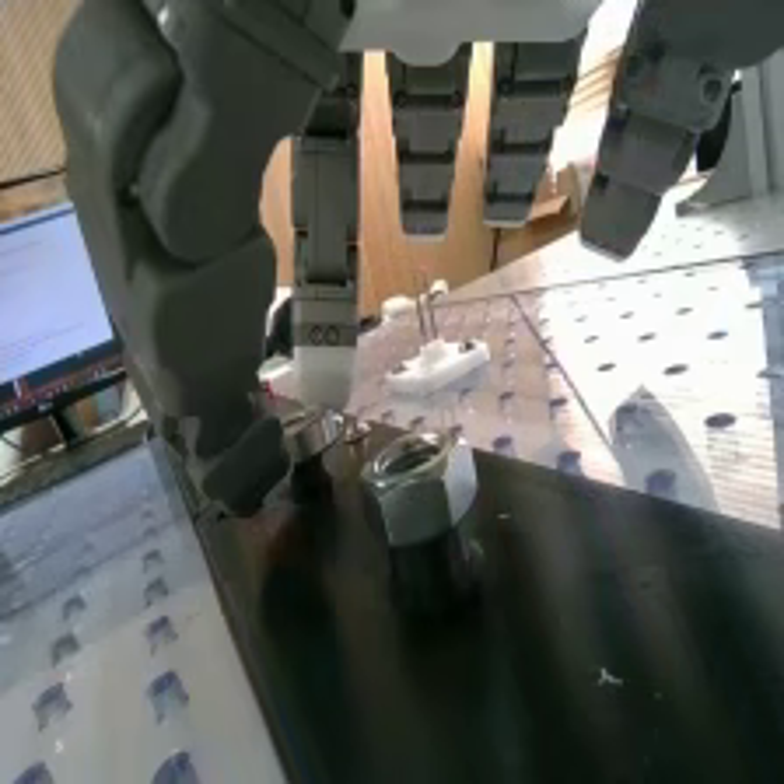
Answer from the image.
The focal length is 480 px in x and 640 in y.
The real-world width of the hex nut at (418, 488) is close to 1.8 cm.
